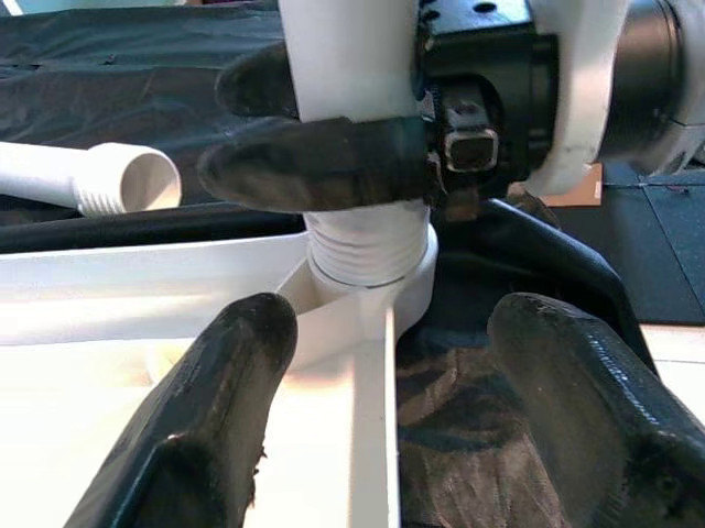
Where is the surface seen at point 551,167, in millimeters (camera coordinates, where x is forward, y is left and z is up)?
(125, -56, 27)

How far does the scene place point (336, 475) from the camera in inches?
6.07

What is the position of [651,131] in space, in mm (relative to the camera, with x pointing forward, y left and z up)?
(129, -88, 39)

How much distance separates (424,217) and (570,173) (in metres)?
0.058

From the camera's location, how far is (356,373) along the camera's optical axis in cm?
18.1

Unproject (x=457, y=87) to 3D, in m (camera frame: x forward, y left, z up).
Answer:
(0.116, -0.027, 0.046)

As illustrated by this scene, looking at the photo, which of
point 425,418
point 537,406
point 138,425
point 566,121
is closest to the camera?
point 138,425

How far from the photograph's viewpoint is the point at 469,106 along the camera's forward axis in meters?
0.114

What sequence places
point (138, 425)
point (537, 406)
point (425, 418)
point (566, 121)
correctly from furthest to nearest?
point (425, 418)
point (566, 121)
point (537, 406)
point (138, 425)

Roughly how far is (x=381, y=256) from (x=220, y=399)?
0.114 m

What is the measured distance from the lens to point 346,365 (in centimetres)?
18.5

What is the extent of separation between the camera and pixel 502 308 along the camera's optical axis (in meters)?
0.098

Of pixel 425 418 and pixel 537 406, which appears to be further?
pixel 425 418

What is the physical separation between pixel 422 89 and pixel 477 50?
2.0 cm

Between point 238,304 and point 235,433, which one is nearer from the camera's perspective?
point 235,433

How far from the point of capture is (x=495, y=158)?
0.118 meters

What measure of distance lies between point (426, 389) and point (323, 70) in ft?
0.411

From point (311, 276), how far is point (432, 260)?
0.052 meters

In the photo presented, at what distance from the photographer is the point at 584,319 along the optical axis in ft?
0.250

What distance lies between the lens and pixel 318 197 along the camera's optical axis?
0.123m

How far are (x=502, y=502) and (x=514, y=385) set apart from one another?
0.075 m

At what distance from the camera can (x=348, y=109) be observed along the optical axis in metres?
0.135

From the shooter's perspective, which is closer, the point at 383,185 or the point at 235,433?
the point at 235,433
